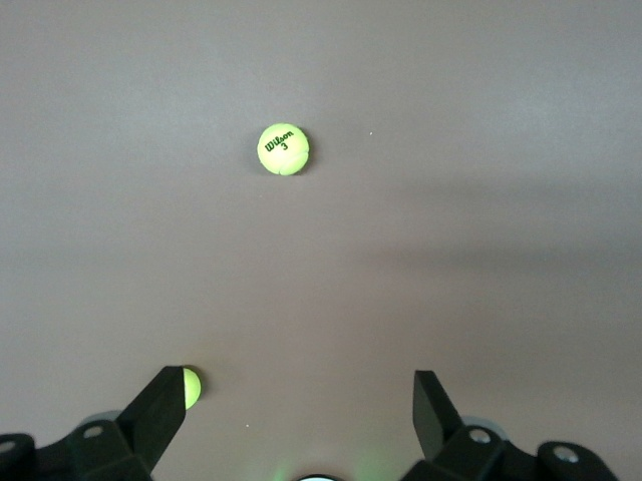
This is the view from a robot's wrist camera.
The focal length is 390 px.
Query: Give me the range from the camera to the spot at (x=469, y=236). [inches]
Result: 22.7 inches
Query: Report the depth value at the spot at (x=463, y=27). [inches]
Result: 20.1 inches
Query: Say which is more distant from the camera: the spot at (x=306, y=441) or the spot at (x=604, y=194).
Result: the spot at (x=306, y=441)
Query: Can you estimate how far the spot at (x=53, y=250) is from the spot at (x=87, y=305) in inches?
Result: 4.0 inches
Query: What depth does the camera see the spot at (x=87, y=305) at in inches?
Result: 24.9 inches
Query: Camera-to-spot at (x=53, y=250) range in inches?
Result: 24.1 inches
Query: Are the camera and the spot at (x=456, y=356) separated by more than 10 inches? Write 1 for yes and 0 for no.
Result: 1
